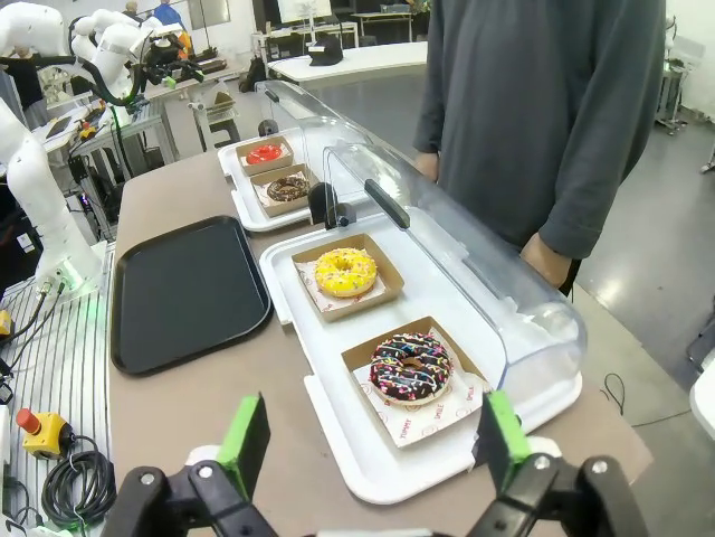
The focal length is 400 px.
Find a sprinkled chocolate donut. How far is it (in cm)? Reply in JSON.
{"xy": [410, 369], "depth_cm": 44.4}
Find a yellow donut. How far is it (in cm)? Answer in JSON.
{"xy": [346, 273], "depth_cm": 57.6}
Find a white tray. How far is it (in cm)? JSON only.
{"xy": [381, 472], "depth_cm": 38.3}
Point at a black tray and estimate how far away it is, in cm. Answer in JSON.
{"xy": [192, 297], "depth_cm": 62.2}
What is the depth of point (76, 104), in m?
3.06
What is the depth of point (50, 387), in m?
0.65
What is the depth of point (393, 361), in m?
0.45
